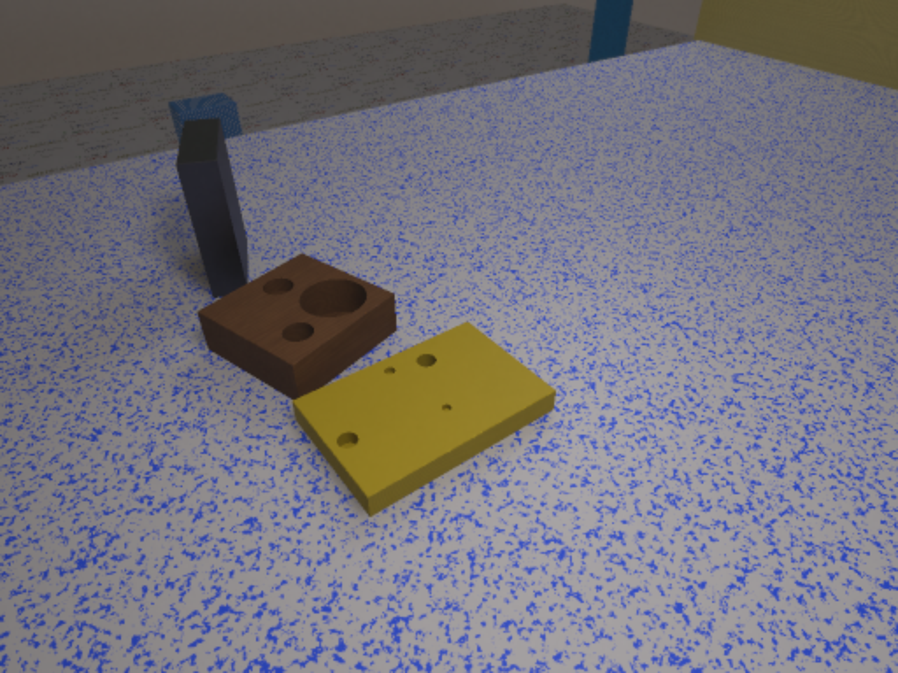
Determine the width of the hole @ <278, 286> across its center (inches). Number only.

1

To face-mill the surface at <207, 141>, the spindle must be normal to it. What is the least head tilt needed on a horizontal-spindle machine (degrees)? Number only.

89

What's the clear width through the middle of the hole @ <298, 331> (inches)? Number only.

1

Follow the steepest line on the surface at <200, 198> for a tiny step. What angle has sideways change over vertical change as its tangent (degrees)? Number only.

0

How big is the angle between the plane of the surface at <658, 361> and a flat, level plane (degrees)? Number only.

0

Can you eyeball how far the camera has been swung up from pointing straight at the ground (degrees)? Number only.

52

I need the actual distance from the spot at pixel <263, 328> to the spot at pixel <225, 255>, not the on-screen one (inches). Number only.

4

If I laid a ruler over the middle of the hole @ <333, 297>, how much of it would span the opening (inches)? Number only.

2

